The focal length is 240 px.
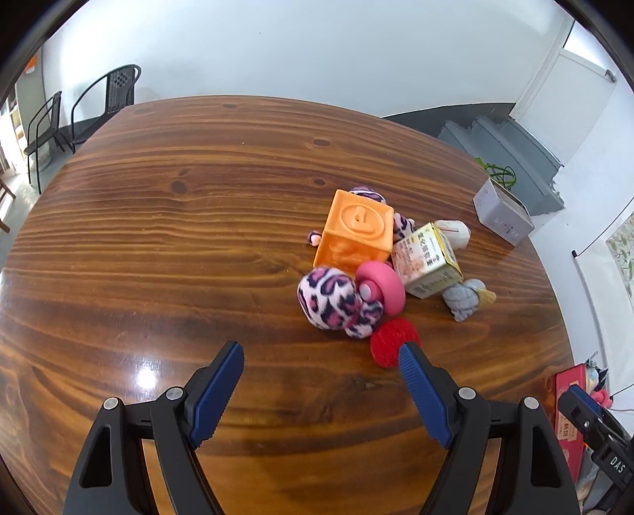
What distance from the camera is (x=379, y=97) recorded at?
1316 millimetres

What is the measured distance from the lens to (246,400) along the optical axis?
15.4 cm

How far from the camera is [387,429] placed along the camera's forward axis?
0.534 ft

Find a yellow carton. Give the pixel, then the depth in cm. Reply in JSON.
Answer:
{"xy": [428, 260], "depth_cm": 19.2}

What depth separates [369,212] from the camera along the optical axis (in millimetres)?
198

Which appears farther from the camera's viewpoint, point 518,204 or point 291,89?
point 291,89

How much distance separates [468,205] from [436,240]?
0.265 meters

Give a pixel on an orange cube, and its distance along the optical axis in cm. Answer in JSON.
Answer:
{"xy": [352, 234], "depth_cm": 18.3}

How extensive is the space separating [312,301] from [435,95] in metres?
1.877

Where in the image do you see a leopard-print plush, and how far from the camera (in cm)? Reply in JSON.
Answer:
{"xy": [328, 300], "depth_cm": 15.1}

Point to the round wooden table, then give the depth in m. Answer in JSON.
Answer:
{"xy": [197, 237], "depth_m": 0.212}

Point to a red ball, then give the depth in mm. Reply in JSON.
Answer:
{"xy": [392, 340], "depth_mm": 167}

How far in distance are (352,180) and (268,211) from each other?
0.132m

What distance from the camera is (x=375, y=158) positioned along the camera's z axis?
1.191 feet

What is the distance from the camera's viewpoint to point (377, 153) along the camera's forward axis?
374mm

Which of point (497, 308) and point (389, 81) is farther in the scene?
point (389, 81)

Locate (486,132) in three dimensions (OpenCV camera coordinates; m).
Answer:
(1.185, -1.044, 1.210)

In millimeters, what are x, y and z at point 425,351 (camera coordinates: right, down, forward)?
(97, 68, 205)

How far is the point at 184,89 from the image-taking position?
116.3 cm

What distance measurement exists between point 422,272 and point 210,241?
194 mm

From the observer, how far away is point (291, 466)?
13.5 cm

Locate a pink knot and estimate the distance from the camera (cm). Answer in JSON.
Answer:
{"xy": [382, 287], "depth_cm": 16.5}

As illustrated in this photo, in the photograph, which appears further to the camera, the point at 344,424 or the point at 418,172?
the point at 418,172
